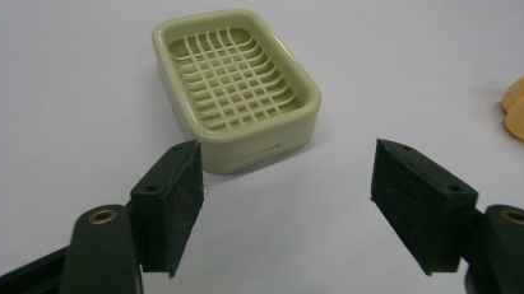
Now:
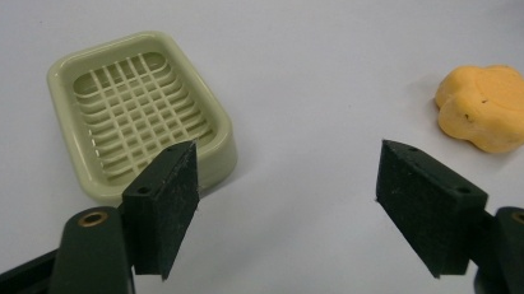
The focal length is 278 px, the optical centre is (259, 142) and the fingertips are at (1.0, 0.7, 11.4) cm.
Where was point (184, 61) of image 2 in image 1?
[273, 37]
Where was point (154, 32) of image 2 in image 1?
[244, 10]
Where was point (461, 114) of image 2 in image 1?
out of view
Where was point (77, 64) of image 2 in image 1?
[174, 29]
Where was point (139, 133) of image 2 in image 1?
[229, 94]
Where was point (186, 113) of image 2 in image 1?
[272, 84]
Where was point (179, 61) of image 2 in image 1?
[268, 37]
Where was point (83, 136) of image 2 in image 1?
[185, 88]
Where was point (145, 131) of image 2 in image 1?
[235, 94]
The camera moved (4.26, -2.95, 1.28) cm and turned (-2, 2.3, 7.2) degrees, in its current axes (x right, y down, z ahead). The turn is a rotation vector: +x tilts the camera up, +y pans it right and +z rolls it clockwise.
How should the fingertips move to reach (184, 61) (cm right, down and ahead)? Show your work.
Match in image 1: (273, 37)
Lens distortion: small
Without the rotation = (273, 37) rotated by (2, -2.3, -7.2) degrees = (248, 26)
Parallax in x = 248 - 184 = 64 px
Pixels from centre = 248 - 259 = -11 px
Depth = (focal length * move right - pixels from centre * move ahead) / parallax = (278 * 4.26 - (-11) * 1.28) / 64 = (1184.28 - (-14.08)) / 64 = 1198.36 / 64 = 18.7 cm
Right of the camera = (x - centre x) * depth / focal length = (184 - 259) * 18.7 / 278 = -5.0 cm
Down from the camera = (y - centre y) * depth / focal length = (61 - 142) * 18.7 / 278 = -5.4 cm
Offset = (right, down, depth) - fingertips = (-5.0, -5.4, 18.7) - (1.0, 0.7, 11.4) = (-6.0, -6.1, 7.3) cm
If I closed now, would that point be between the fingertips? no
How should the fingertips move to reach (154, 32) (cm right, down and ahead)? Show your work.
Match in image 1: (244, 10)
Lens distortion: small
Without the rotation = (244, 10) rotated by (2, -2.3, -7.2) degrees = (215, 1)
Parallax in x = 215 - 154 = 61 px
Pixels from centre = 215 - 259 = -44 px
Depth = (focal length * move right - pixels from centre * move ahead) / parallax = (278 * 4.26 - (-44) * 1.28) / 61 = (1184.28 - (-56.32)) / 61 = 1240.6 / 61 = 20.3 cm
Right of the camera: about -7.7 cm
Down from the camera: about -8.2 cm
Offset = (right, down, depth) - fingertips = (-7.7, -8.2, 20.3) - (1.0, 0.7, 11.4) = (-8.7, -8.9, 8.9) cm
If I closed now, would that point be between the fingertips? no
